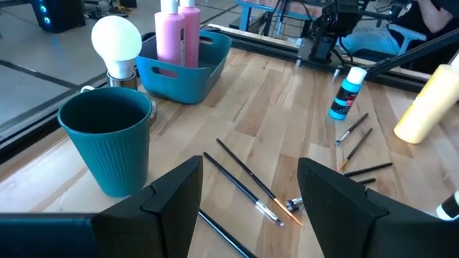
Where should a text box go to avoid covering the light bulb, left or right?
Right.
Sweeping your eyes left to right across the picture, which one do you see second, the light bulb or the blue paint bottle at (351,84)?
The blue paint bottle.
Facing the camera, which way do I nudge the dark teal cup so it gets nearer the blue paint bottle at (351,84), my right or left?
Left.
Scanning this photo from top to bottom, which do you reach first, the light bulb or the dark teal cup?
The light bulb.
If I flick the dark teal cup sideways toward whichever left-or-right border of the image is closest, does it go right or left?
Left.
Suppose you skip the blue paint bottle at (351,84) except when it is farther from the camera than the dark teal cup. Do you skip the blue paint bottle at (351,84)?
No.
